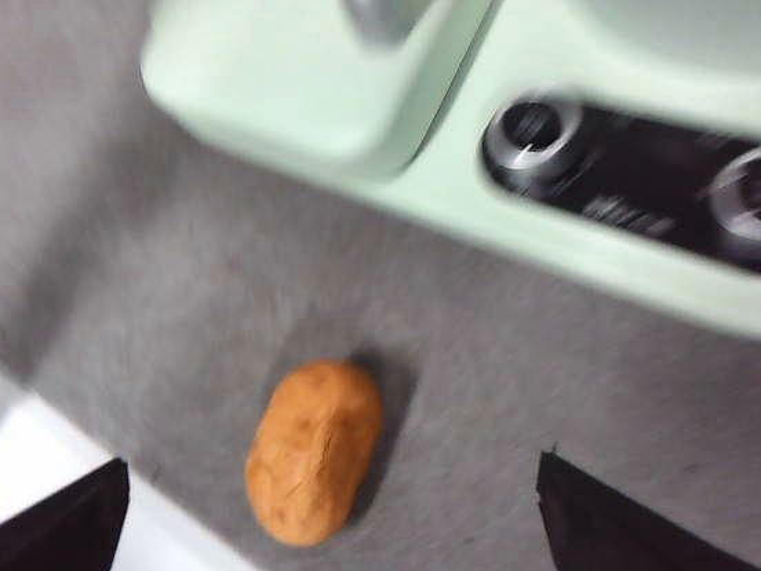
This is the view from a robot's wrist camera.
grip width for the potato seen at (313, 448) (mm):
58
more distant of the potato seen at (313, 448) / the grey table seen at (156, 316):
grey table
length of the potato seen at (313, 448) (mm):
93
